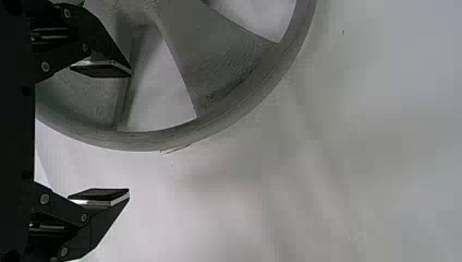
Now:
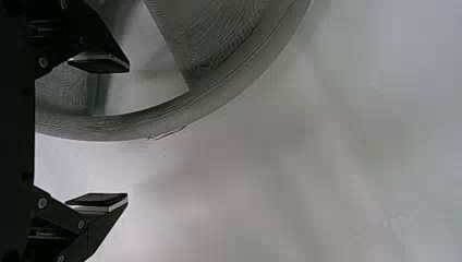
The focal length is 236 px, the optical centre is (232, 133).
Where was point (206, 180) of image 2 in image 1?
[206, 190]
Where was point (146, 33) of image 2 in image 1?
[165, 65]
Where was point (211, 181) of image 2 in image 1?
[210, 191]
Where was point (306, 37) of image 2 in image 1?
[297, 77]
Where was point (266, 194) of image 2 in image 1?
[255, 205]
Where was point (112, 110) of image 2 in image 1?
[133, 127]
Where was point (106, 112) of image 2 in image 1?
[128, 129]
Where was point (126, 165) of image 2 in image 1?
[141, 172]
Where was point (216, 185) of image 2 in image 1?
[214, 194]
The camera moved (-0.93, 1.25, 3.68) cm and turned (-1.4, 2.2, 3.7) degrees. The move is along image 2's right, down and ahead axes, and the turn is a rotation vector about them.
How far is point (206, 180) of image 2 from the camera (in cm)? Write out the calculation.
In image 1: (206, 190)
Lens distortion: small
Without the rotation = (206, 190) rotated by (1.4, -2.2, -3.7) degrees = (201, 186)
Parallax in y = 186 - 180 = 6 px, too small to triangulate
Depth ~ 18.3 cm
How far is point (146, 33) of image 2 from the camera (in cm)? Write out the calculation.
In image 1: (165, 65)
Lens distortion: small
Without the rotation = (165, 65) rotated by (1.4, -2.2, -3.7) degrees = (150, 63)
Parallax in y = 63 - 33 = 30 px
Pixels from centre = 63 - 133 = -70 px
Depth = (focal length * move down - pixels from centre * move ahead) / parallax = (236 * 1.25 - (-70) * 3.68) / 30 = (295 - (-257.6)) / 30 = 552.6 / 30 = 18.4 cm
